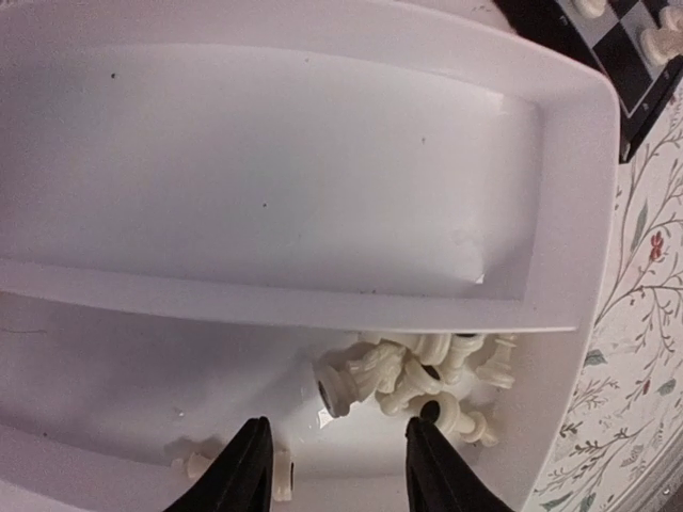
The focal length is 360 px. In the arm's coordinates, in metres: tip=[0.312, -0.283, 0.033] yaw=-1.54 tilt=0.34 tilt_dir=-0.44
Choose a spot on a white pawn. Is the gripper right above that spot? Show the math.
White pawn: pixel (418, 379)
Going straight down, the gripper lands at: (331, 404)
Gap right in the picture ≈ 0.031 m
Gap up in the picture ≈ 0.003 m
Picture right, in the arm's axes = (cos(yaw), sin(yaw)) = (cos(-1.54), sin(-1.54)) = (0.031, -1.000)
Picture up, in the arm's axes = (-sin(yaw), cos(yaw)) = (1.000, 0.031)
Move = gap right × picture right + gap up × picture up = 0.031 × (0.031, -1.000) + 0.003 × (1.000, 0.031) = (0.004, -0.031) m
New position = tip + move = (0.312, -0.283) + (0.004, -0.031) = (0.316, -0.314) m
Length of the move = √(0.004² + (-0.031)²) = 0.031 m
Lined up (within 0.02 m)? 0.031 ≥ 0.02, so no
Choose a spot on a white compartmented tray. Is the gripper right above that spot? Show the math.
White compartmented tray: pixel (318, 164)
Going straight down, the gripper lands at: (331, 404)
Gap right in the picture ≈ -0.003 m
Gap up in the picture ≈ 0.075 m
Picture right, in the arm's axes = (cos(yaw), sin(yaw)) = (cos(-1.54), sin(-1.54)) = (0.031, -1.000)
Picture up, in the arm's axes = (-sin(yaw), cos(yaw)) = (1.000, 0.031)
Move = gap right × picture right + gap up × picture up = -0.003 × (0.031, -1.000) + 0.075 × (1.000, 0.031) = (0.075, 0.005) m
New position = tip + move = (0.312, -0.283) + (0.075, 0.005) = (0.387, -0.278) m
Length of the move = √(0.075² + 0.005²) = 0.075 m
Lined up (within 0.02 m)? 0.075 ≥ 0.02, so no
